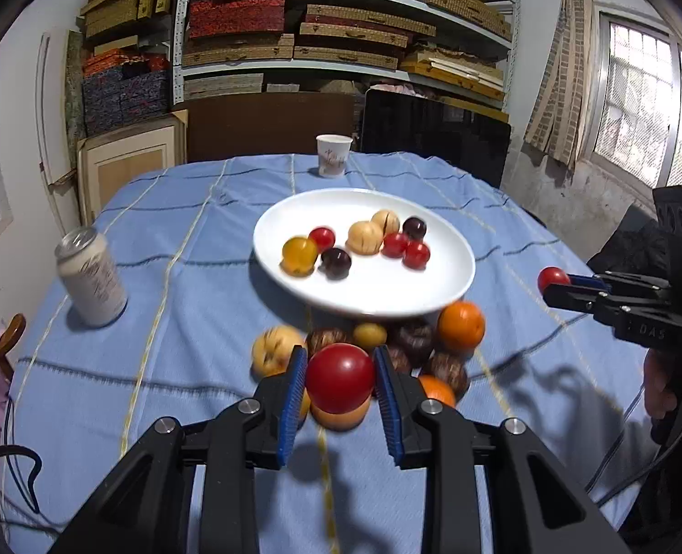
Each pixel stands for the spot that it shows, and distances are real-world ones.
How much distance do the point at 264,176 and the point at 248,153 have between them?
0.85m

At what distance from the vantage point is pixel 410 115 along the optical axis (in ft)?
4.01

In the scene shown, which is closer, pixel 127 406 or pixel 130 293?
pixel 127 406

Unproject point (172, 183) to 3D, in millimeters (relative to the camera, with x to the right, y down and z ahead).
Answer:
(-357, -202, 492)

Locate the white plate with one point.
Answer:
(433,298)

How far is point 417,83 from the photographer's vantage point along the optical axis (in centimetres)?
123.1

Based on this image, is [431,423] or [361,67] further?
[361,67]

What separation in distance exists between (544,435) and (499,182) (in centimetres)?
183.5

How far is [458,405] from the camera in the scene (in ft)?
0.65

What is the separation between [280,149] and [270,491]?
1377mm

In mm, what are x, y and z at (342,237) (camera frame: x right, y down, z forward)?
(2, -51, 358)

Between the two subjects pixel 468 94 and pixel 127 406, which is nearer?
pixel 127 406

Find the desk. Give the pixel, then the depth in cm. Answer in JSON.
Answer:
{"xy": [183, 349], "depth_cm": 20.9}

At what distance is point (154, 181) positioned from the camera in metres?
0.49

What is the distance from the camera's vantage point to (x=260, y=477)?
14.1 centimetres

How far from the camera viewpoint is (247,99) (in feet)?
3.56

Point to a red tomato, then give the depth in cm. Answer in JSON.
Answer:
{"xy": [341, 378], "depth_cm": 11.0}

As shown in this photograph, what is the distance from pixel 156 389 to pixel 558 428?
353mm

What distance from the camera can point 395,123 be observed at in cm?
123.7

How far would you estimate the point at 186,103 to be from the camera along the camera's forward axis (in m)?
1.00
